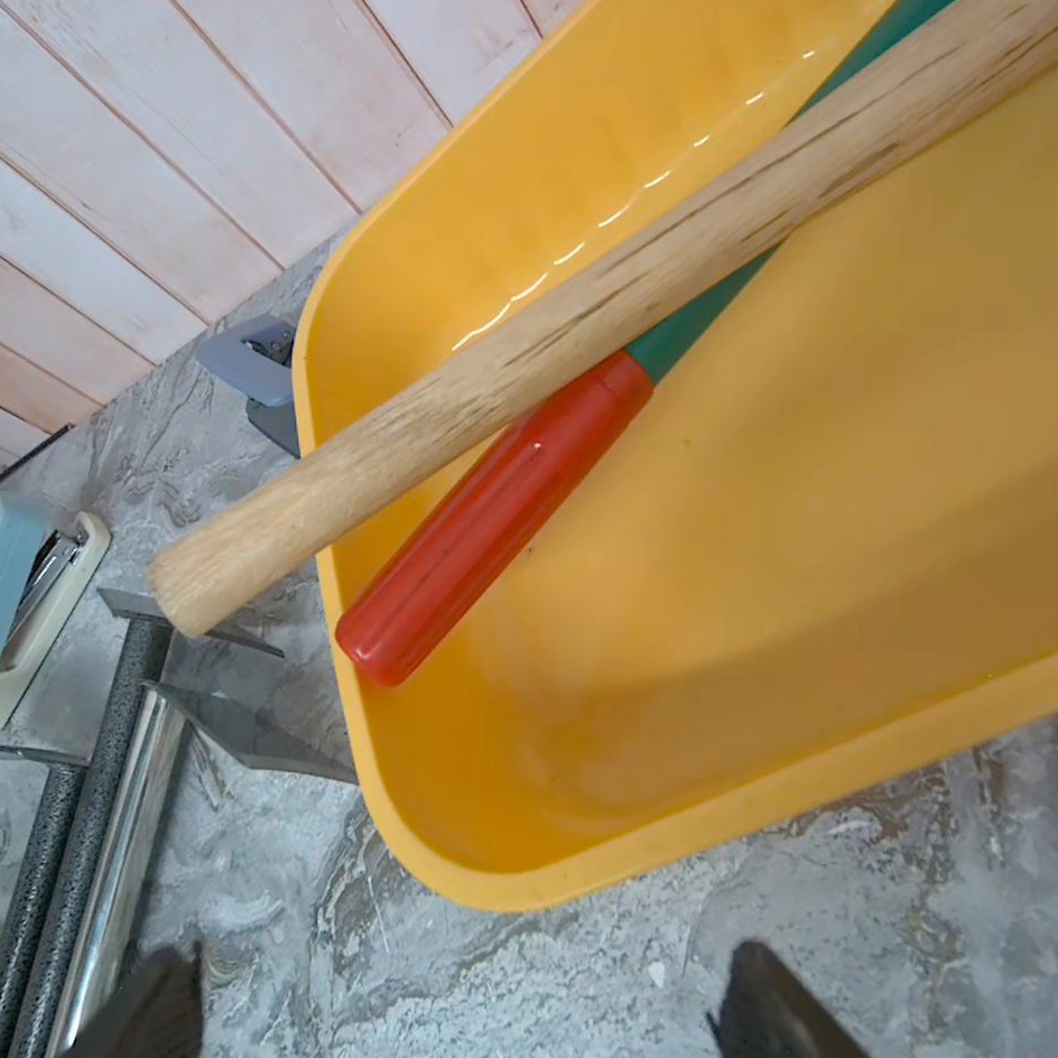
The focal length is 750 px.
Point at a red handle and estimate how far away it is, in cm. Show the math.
Position in the image: (472, 536)
Opposite edges: (356, 667), (630, 356)
Span in the image = √((630 − 356)² + (667 − 356)²) = 414 px
Actual span ≈ 11.1 cm
Depth = focal length × actual span ÷ span in the image = 750 × 11.1 ÷ 414 = 20.1 cm
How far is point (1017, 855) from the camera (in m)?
0.18
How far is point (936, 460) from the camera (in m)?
0.21
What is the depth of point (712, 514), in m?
0.25
